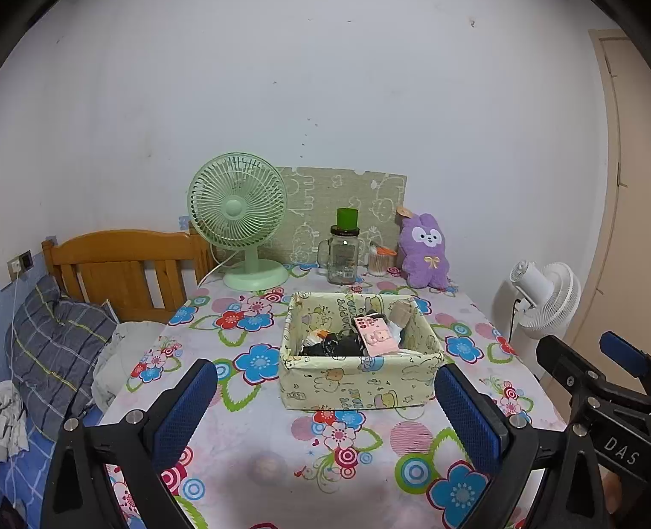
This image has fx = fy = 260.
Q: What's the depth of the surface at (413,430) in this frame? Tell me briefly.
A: It's about 273 millimetres away.
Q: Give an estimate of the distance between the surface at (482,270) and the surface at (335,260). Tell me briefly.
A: The distance is about 559 millimetres.
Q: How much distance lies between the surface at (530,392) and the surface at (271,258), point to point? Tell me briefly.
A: Around 741 millimetres, point to point.
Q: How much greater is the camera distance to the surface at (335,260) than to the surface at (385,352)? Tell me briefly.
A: Close to 343 millimetres.
